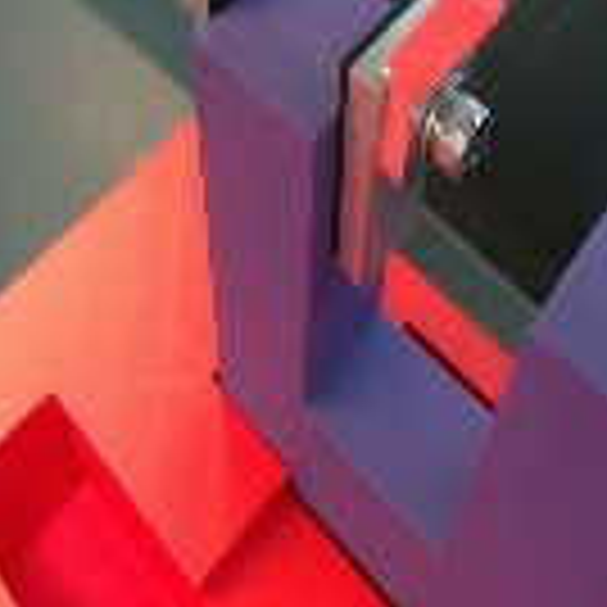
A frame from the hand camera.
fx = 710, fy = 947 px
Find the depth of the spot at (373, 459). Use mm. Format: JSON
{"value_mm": 170}

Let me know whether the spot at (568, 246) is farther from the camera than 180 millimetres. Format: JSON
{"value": true}

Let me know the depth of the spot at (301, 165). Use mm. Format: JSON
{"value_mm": 127}

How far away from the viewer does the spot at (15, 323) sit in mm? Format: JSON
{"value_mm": 208}

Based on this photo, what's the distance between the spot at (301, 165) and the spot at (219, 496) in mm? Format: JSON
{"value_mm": 85}

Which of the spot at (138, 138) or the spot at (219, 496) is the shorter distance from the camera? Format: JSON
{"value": "spot at (219, 496)"}

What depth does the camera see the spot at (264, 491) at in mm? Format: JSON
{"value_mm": 187}

